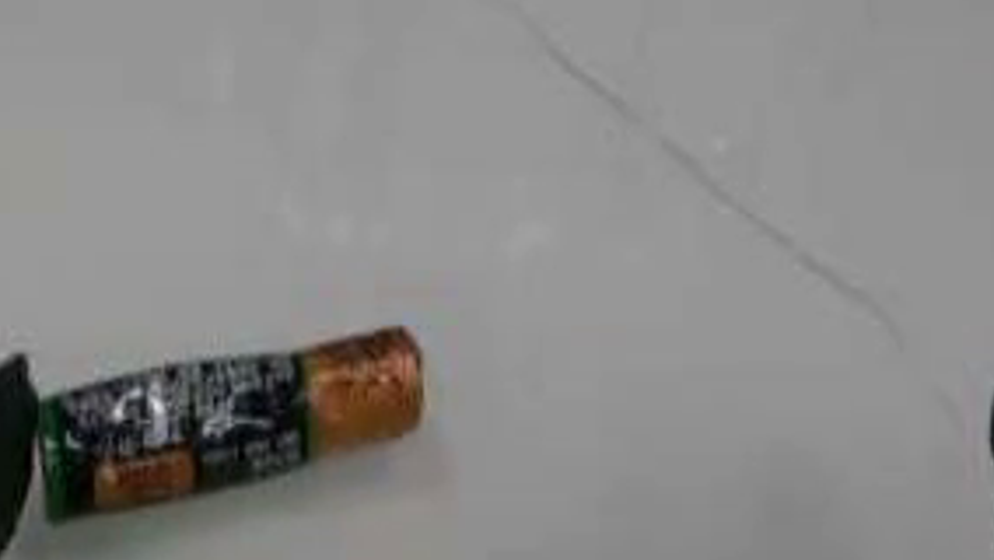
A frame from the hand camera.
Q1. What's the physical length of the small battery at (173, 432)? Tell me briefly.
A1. Estimated 4.1 centimeters.

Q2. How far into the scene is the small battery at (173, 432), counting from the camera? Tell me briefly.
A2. About 11.7 centimeters.

